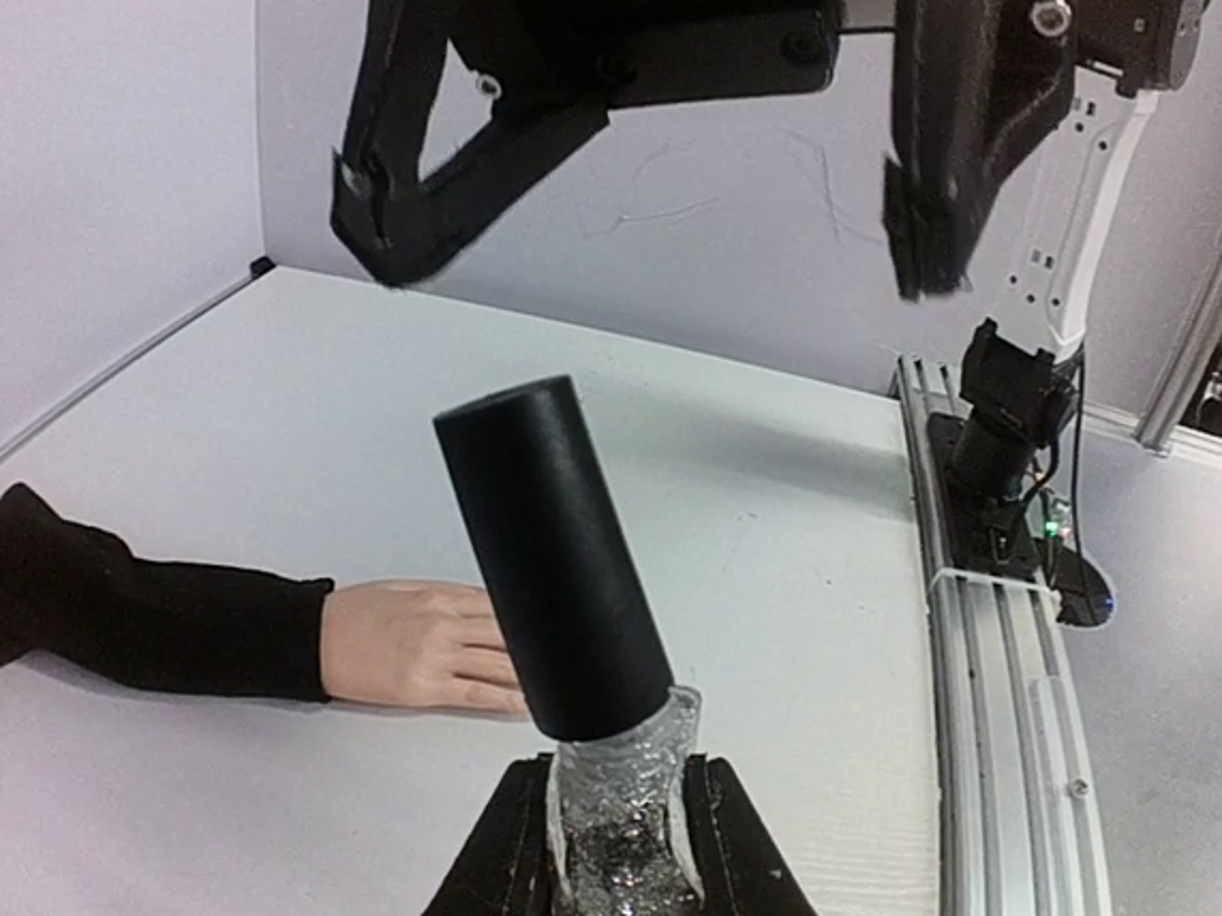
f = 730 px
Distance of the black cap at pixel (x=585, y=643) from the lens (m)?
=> Around 0.073 metres.
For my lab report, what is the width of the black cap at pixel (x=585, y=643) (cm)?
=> Something like 1.5 centimetres.
